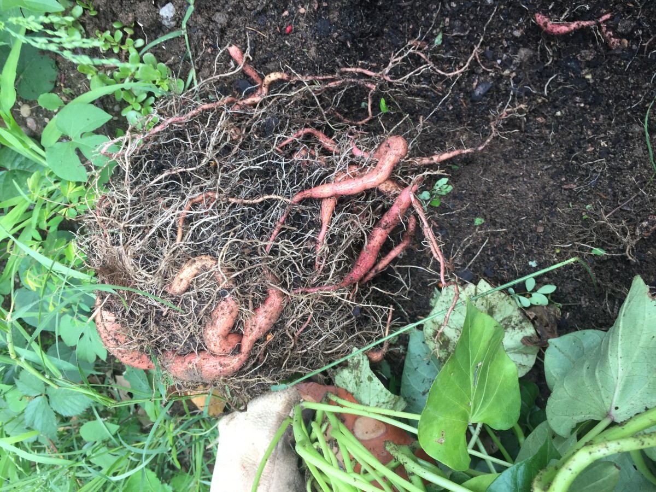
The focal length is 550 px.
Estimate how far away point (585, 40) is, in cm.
54.3
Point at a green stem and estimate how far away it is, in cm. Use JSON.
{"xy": [433, 317], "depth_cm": 54.2}
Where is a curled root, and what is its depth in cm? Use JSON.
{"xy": [211, 334], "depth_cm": 51.2}
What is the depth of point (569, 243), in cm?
55.9
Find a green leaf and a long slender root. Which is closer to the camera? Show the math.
Green leaf: at (469, 391), depth ≈ 44.7 cm
Long slender root: at (373, 242), depth ≈ 54.7 cm
Comparison: 44.7 < 54.7
Closer to the camera: green leaf
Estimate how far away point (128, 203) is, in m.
0.53
